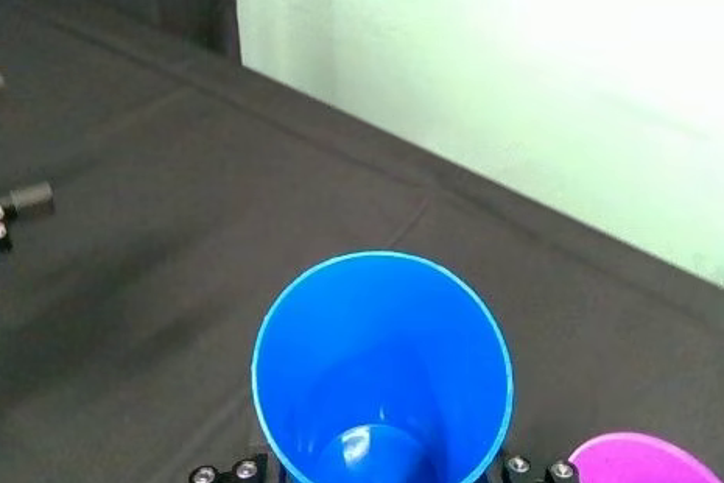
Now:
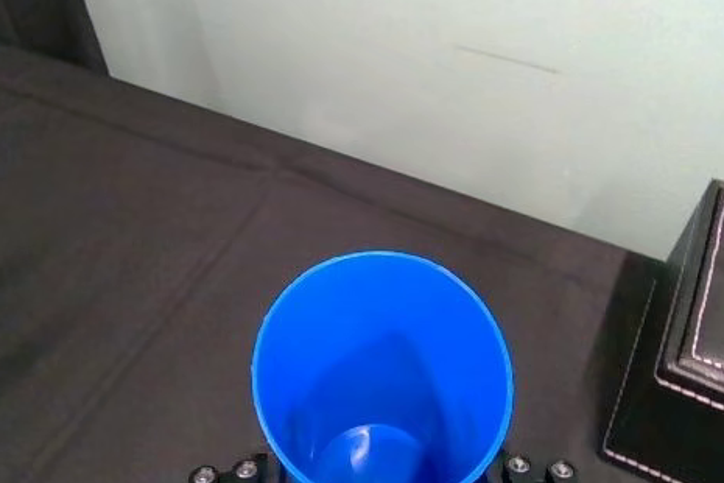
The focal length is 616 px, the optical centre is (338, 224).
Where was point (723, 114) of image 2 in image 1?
out of view
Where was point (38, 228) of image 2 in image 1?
[198, 208]
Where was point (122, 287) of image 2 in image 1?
[279, 278]
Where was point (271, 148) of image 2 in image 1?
[428, 167]
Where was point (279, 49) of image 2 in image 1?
[411, 75]
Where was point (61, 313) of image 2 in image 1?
[220, 294]
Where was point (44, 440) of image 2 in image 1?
[202, 414]
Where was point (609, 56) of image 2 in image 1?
out of view
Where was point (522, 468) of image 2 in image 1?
on the gripper
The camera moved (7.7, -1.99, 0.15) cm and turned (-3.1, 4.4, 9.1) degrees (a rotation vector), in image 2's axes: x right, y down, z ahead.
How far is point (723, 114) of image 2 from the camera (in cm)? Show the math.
Match in image 1: out of view, so can't triangulate
Depth ≈ 57.0 cm
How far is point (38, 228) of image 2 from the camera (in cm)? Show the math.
Match in image 1: (198, 208)
Lens distortion: small
Without the rotation = (198, 208) rotated by (3.1, -4.4, -9.1) degrees = (144, 201)
Parallax in x = 144 - 38 = 106 px
Pixels from centre = 144 - 338 = -194 px
Depth = (focal length * move right - pixels from centre * move ahead) / parallax = (616 * 7.7 - (-194) * 0.15) / 106 = (4743.2 - (-29.1)) / 106 = 4772.3 / 106 = 45.0 cm
